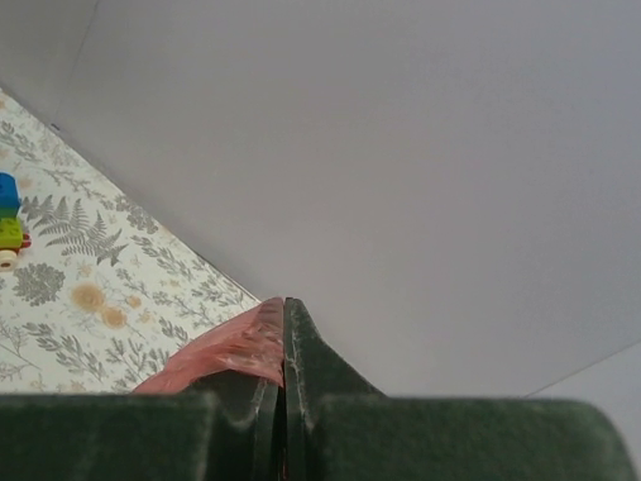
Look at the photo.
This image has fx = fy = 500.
Prompt: Need the farther of pixel column 541, row 208 and pixel column 195, row 128 from the camera.
Response: Pixel column 195, row 128

Prompt: Let me know how far beyond pixel column 61, row 480 pixel column 231, row 63 sits along the viewing direction. Report lengths in mm.
Response: 586 mm

Prompt: What depth would a depth sensor at the camera report for pixel column 530, row 18 (mm)?
Response: 498 mm

